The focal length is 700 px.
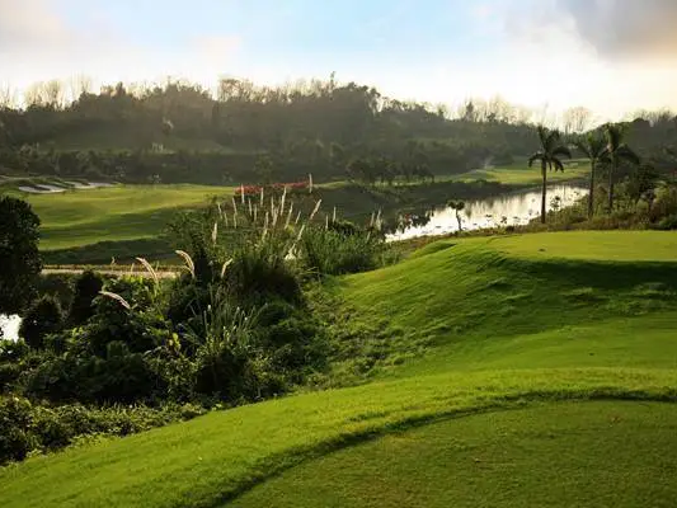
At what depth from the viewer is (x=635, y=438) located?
260 inches

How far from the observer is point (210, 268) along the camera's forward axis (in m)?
16.7

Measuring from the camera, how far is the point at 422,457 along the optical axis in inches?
254

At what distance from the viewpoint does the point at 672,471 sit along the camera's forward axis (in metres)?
5.84

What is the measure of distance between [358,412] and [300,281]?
1134 cm

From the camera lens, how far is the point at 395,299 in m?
16.5

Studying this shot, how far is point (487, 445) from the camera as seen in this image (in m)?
6.62

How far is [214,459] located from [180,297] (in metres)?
8.89

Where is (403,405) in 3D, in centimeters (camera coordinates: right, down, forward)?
(75, 177, 808)

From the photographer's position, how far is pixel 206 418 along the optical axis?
9.39m

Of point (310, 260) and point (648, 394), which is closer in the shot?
point (648, 394)

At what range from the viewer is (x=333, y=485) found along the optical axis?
600cm

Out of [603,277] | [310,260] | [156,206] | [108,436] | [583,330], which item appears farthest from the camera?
[156,206]

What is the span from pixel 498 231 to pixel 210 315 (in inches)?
1242

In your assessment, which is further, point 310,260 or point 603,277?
point 310,260

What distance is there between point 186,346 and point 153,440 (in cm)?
588

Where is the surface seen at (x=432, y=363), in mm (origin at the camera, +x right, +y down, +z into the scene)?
(1645, 1923, 12140)

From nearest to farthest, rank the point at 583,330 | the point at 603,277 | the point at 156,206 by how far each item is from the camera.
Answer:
1. the point at 583,330
2. the point at 603,277
3. the point at 156,206

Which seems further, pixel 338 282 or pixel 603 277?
pixel 338 282

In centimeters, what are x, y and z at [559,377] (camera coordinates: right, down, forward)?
(281, 157, 879)

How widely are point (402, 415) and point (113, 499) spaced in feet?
10.1

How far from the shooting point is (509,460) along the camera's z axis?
6.23m

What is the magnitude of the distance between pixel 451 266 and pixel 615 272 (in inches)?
163
